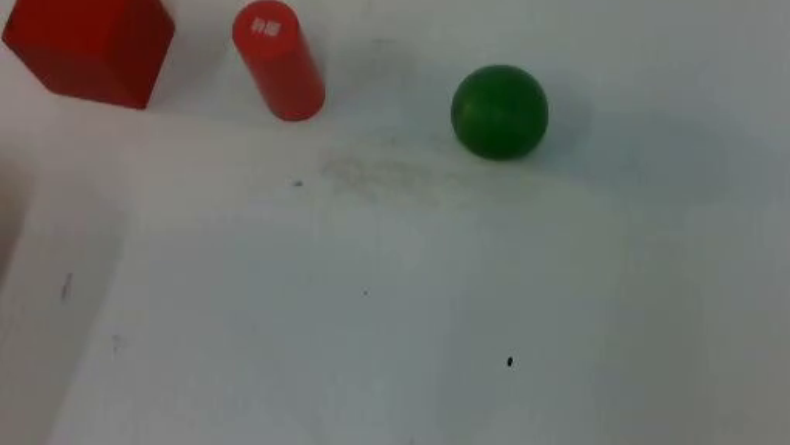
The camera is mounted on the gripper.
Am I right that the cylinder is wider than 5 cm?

No.

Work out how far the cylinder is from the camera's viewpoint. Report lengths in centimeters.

40.5 cm.

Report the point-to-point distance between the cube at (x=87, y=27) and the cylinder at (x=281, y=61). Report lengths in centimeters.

8.9 cm.

